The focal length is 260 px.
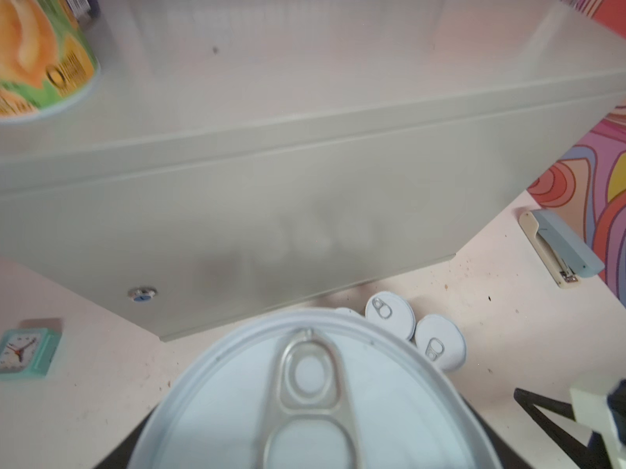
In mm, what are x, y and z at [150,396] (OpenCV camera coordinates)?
(-234, 218, 376)

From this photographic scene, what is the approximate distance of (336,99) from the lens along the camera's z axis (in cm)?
16.7

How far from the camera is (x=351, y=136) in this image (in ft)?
0.597

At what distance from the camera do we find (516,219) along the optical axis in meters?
0.587

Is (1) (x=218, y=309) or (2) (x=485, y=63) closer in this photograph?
(2) (x=485, y=63)

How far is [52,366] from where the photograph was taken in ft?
1.258

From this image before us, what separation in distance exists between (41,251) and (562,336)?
2.306 ft

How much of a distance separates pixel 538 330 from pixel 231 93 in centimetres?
58.8

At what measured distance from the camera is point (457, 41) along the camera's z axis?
220mm

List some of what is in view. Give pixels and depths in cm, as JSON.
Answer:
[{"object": "held tin", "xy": [307, 405], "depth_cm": 7.3}]

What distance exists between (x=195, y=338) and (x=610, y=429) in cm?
45.3

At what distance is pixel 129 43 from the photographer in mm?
182

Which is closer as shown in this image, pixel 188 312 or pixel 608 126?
pixel 188 312

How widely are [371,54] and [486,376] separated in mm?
467

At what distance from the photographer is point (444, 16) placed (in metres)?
0.243

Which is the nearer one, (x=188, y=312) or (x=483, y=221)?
(x=188, y=312)

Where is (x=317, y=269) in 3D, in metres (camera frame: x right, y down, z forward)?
(0.006, 0.045, 0.365)

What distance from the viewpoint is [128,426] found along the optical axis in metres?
0.358
